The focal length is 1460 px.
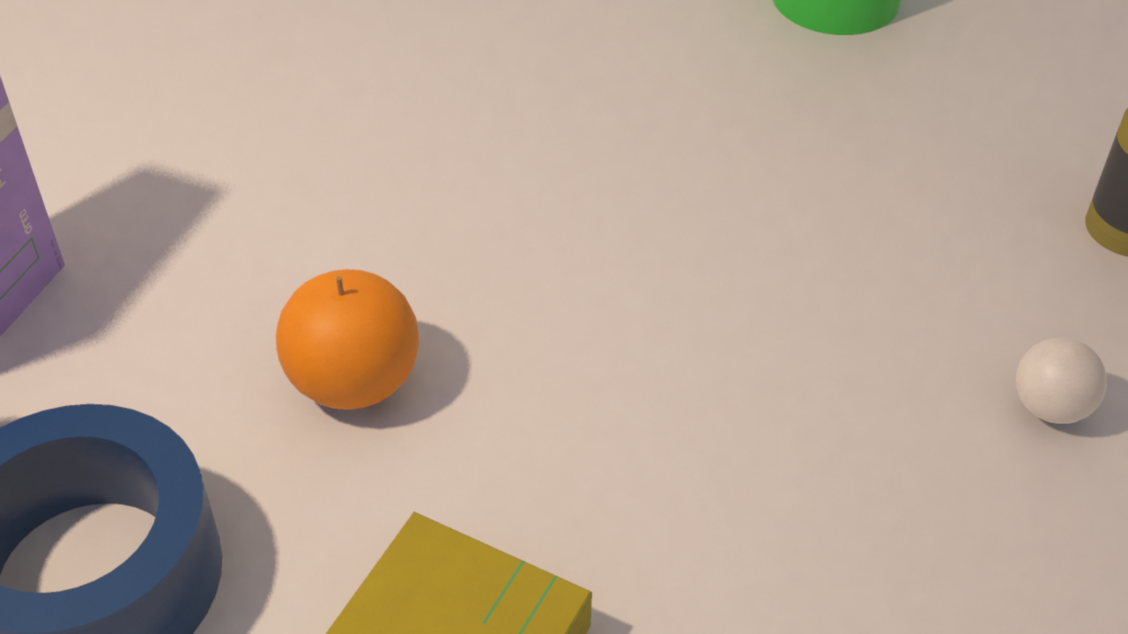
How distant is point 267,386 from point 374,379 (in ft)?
0.231

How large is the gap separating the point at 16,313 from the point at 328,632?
262 millimetres

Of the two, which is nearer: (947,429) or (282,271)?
(947,429)

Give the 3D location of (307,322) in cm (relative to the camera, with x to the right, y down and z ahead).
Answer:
(-11.3, 0.3, 64.5)

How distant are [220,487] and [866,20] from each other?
48.0 centimetres

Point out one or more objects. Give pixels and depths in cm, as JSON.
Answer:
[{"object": "ball", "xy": [1061, 380], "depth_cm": 65.4}]

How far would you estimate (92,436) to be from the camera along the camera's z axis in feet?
2.001

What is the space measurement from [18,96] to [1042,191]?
1.898 feet

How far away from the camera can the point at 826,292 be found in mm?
738

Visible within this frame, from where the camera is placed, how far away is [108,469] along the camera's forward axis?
0.626 metres

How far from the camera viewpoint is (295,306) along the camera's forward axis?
0.653 metres

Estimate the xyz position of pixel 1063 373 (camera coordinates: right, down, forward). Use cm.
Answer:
(22.4, 2.6, 65.5)

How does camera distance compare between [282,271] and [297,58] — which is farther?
[297,58]

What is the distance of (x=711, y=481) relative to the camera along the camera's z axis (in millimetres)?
657

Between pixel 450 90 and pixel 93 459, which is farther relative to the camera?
pixel 450 90

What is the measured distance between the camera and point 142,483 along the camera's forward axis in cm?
62.4

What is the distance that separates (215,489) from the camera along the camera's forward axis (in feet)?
2.136

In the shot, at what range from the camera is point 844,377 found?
2.296 ft
